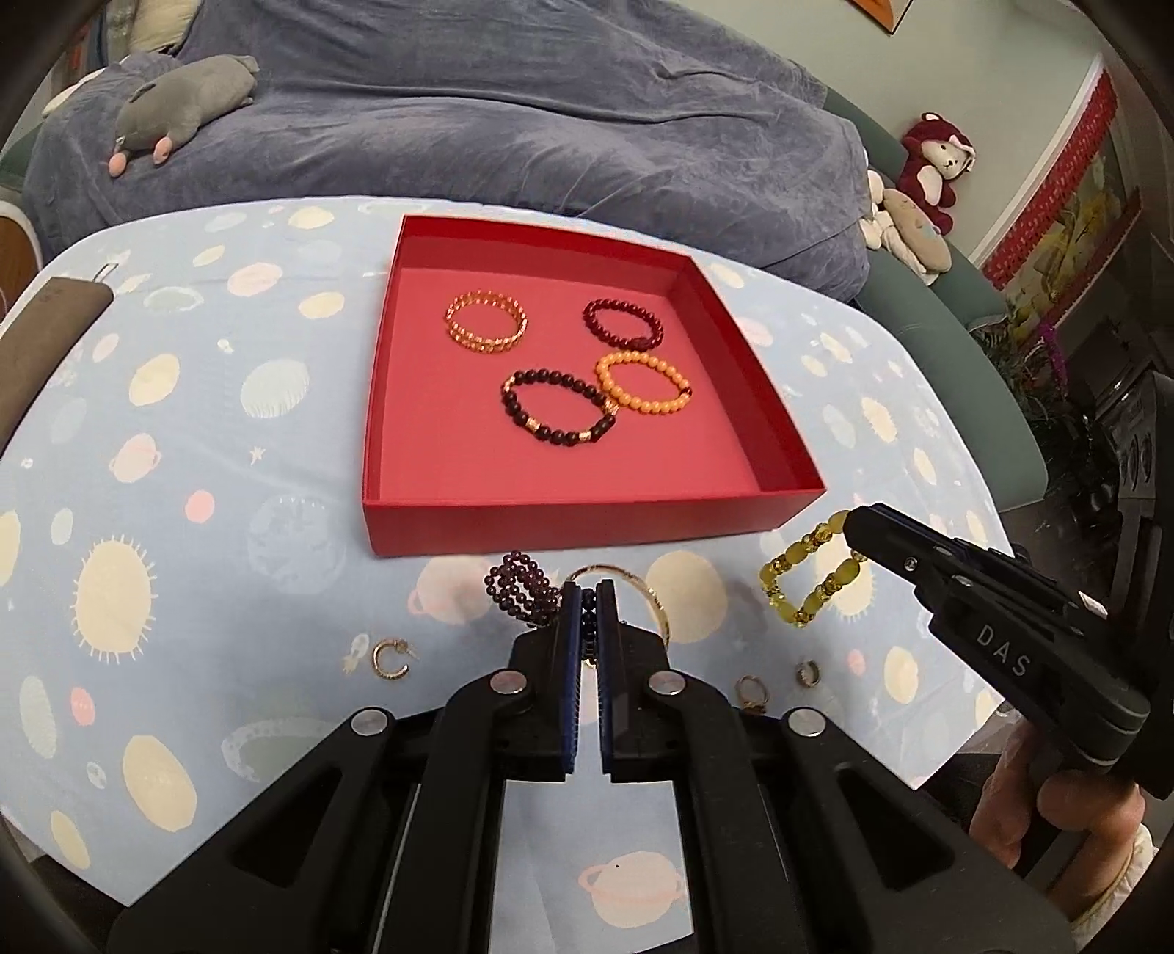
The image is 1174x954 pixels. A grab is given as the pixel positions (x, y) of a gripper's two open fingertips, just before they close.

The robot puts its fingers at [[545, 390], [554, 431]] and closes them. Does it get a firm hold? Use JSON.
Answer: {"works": false, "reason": "misses"}

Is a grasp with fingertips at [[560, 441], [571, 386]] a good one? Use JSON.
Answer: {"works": false, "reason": "too_narrow"}

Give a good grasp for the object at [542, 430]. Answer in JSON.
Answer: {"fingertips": [[555, 461], [561, 368]]}

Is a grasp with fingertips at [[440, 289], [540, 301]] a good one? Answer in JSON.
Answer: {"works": false, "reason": "slips"}

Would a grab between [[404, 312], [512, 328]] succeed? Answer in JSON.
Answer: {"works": false, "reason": "blocked"}

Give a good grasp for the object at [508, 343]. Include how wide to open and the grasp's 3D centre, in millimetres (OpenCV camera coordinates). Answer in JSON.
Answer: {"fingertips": [[431, 315], [539, 333]], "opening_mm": 77, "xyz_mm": [-71, -106, 294]}

